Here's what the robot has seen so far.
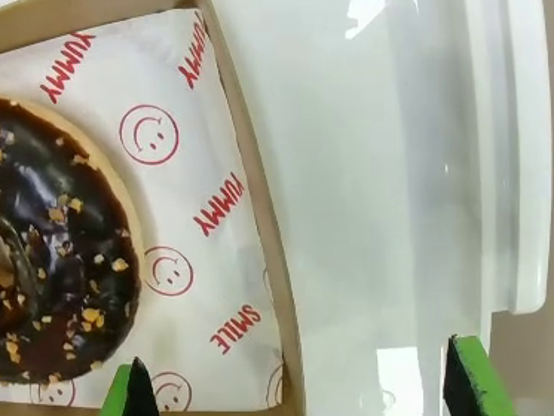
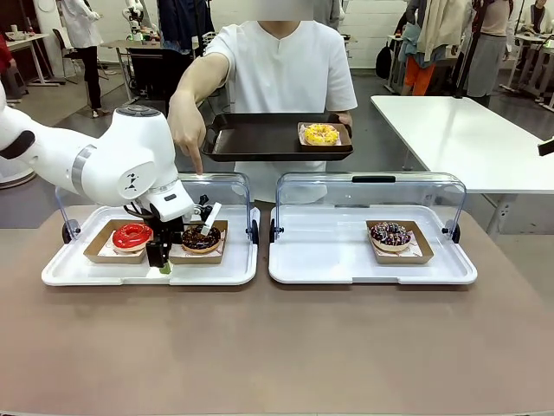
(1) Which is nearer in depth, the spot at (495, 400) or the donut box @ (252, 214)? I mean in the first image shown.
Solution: the spot at (495, 400)
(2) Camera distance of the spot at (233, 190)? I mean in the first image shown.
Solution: around 154 mm
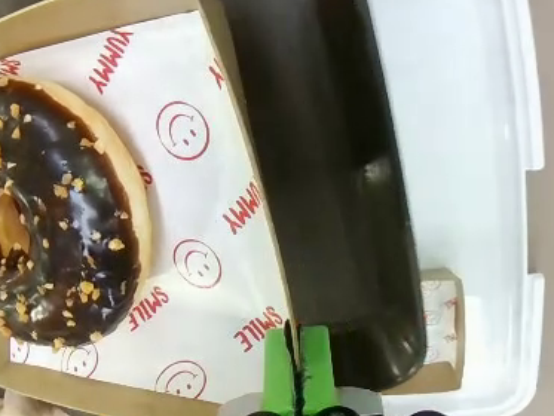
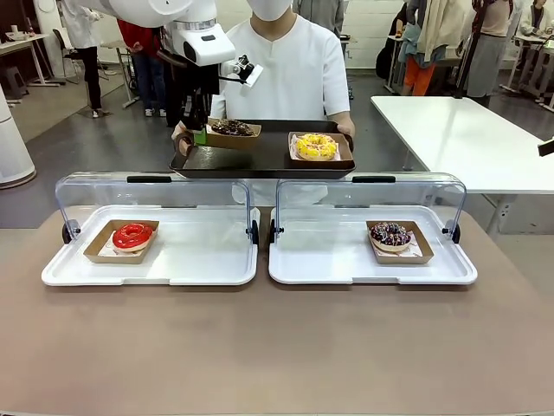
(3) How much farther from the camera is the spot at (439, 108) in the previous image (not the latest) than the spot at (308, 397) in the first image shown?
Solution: 207 mm
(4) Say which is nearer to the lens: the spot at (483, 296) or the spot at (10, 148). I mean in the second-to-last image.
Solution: the spot at (10, 148)
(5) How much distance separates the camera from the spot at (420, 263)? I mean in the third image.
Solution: around 457 mm
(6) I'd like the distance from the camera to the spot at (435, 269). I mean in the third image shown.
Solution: around 458 mm
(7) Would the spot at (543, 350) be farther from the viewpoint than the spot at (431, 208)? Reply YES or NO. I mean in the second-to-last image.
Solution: YES
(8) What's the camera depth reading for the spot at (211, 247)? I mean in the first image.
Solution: around 160 mm
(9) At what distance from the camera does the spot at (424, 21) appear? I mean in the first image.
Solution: around 138 mm
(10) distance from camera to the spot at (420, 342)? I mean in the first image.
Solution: around 176 mm
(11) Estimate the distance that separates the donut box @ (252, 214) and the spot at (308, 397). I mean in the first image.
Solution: around 75 mm
